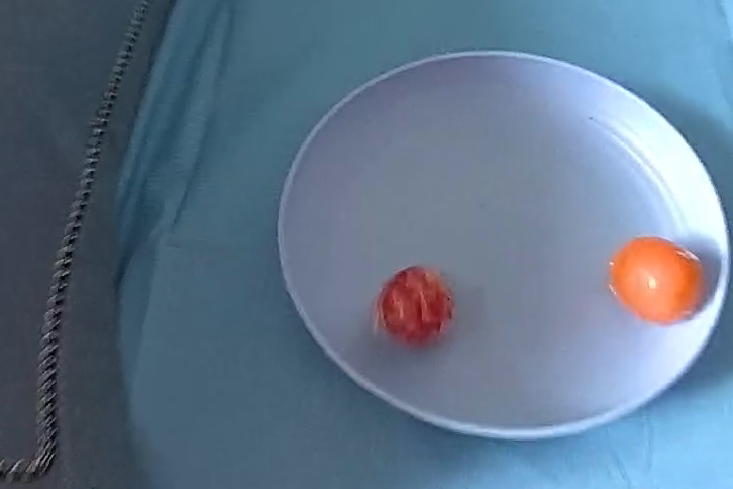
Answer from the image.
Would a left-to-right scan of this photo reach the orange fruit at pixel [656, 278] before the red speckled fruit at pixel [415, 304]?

no

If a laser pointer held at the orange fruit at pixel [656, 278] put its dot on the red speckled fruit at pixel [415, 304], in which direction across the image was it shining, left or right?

left

